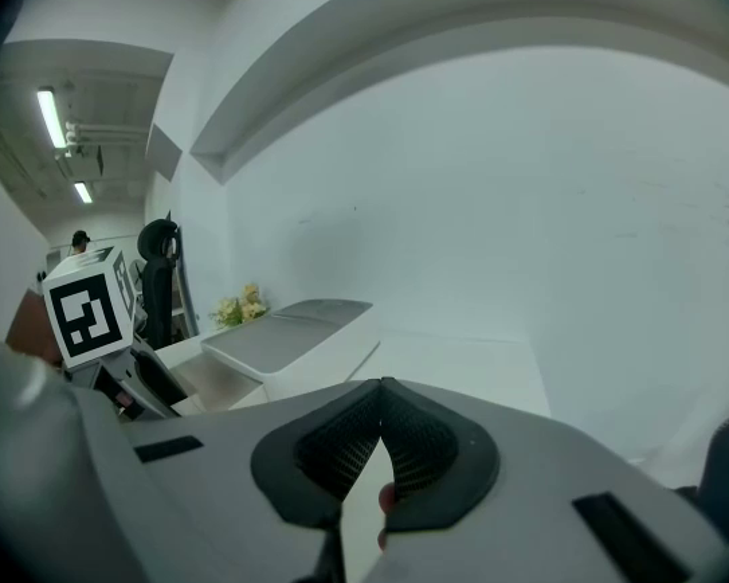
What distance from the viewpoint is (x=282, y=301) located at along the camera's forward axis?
661 mm

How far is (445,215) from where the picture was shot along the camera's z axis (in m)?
0.335

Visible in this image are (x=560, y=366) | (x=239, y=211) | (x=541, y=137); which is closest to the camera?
(x=541, y=137)

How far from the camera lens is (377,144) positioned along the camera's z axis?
368mm

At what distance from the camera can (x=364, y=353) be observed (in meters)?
0.350

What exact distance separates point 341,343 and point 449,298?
0.713ft

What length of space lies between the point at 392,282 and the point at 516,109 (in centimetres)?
41.1

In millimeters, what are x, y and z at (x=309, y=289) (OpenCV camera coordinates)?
(-157, -5, 572)

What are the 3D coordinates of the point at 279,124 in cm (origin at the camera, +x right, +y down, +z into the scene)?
(-28.2, -52.8, 51.1)

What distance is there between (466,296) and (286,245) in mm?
511

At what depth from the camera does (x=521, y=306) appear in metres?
0.297

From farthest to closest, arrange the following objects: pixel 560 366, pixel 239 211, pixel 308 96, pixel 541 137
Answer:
1. pixel 239 211
2. pixel 308 96
3. pixel 560 366
4. pixel 541 137

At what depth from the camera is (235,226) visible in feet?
2.486

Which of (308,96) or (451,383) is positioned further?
(308,96)

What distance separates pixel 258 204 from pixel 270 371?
64.2 centimetres

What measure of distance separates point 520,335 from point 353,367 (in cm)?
30.2

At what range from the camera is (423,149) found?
1.061 feet

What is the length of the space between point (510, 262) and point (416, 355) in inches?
9.05

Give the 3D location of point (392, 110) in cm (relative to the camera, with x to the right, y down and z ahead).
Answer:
(5.2, -37.7, 33.1)

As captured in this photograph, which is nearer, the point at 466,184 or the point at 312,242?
the point at 466,184

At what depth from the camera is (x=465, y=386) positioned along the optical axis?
0.802ft

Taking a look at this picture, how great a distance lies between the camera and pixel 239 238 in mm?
752

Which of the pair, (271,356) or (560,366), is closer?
(271,356)
